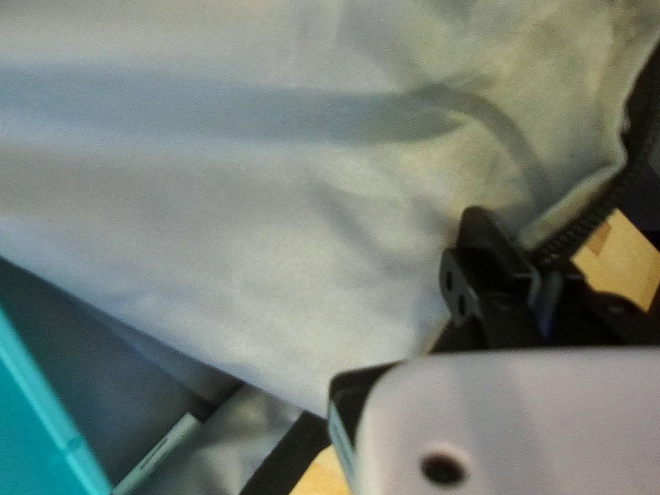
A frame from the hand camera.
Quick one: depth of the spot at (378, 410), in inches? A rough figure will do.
The spot at (378, 410) sits 3 in from the camera.

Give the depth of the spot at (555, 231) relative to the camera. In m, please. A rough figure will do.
The camera sees the spot at (555, 231) at a depth of 0.14 m.

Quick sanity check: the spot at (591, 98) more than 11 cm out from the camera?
Yes

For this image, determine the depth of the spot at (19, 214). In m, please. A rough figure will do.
In camera coordinates, the spot at (19, 214) has a depth of 0.13 m.

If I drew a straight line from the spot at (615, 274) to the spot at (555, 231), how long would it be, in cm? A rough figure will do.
distance from the spot at (615, 274) to the spot at (555, 231) is roughly 30 cm

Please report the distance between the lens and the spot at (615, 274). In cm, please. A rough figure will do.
The camera sees the spot at (615, 274) at a depth of 39 cm.

